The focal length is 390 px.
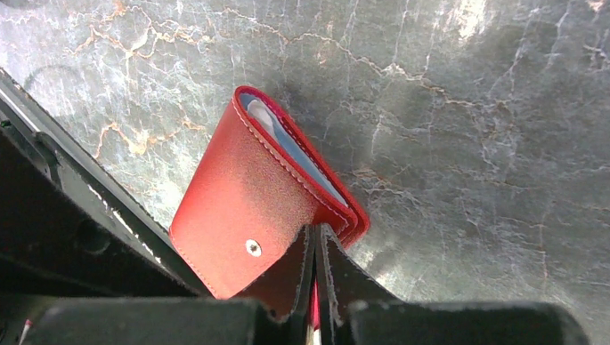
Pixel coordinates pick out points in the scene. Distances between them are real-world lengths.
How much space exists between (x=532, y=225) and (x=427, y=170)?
35 mm

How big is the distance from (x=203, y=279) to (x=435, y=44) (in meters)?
0.162

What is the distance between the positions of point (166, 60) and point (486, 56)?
0.556 ft

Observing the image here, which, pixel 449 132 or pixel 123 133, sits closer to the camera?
pixel 449 132

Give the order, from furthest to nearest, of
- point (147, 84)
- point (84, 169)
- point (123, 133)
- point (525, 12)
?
point (84, 169) → point (123, 133) → point (147, 84) → point (525, 12)

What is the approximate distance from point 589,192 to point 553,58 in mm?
36

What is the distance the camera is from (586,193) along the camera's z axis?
97 mm

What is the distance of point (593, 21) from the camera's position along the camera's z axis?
0.088 meters

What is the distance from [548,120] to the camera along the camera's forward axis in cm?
9.9

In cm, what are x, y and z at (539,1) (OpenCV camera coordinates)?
(5.8, -4.3, 9.5)

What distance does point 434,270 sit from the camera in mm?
134

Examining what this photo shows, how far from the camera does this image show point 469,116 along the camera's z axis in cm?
11.3

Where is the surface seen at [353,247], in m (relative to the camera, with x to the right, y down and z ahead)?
(0.020, 0.031, 0.158)

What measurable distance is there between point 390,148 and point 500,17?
0.051 m

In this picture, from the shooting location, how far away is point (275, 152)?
147 mm

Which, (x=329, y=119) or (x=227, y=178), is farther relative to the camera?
(x=227, y=178)

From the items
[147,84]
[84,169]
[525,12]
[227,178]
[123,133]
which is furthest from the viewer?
[84,169]

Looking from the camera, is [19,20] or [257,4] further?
[19,20]

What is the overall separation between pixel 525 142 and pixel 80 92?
32.1cm

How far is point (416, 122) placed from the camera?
0.411ft

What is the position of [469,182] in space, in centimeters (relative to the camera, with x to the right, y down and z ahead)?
(5.1, 0.3, 11.8)

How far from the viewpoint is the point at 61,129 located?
37.4cm

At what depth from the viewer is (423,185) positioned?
129 mm
